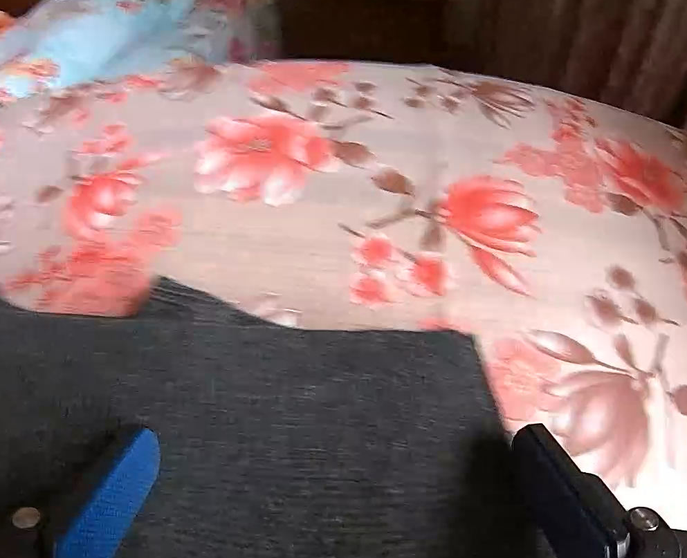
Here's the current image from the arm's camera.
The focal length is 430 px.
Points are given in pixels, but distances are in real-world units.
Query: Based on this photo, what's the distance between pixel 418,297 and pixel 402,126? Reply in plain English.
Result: Going straight from pixel 418,297 to pixel 402,126 covers 4.6 in.
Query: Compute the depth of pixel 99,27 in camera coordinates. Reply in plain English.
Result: The distance from the camera to pixel 99,27 is 27.6 in.
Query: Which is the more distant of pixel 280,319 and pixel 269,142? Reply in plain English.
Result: Between pixel 269,142 and pixel 280,319, the one that lies farther from the camera is pixel 269,142.
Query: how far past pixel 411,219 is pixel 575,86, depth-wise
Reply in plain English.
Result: The depth offset of pixel 575,86 relative to pixel 411,219 is 15.5 in.
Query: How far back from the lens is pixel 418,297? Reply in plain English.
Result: In this image, the depth of pixel 418,297 is roughly 6.6 in.
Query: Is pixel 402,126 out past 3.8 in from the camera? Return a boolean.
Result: true
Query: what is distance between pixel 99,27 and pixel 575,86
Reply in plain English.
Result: A string stretched from pixel 99,27 to pixel 575,86 would measure 37.3 in.
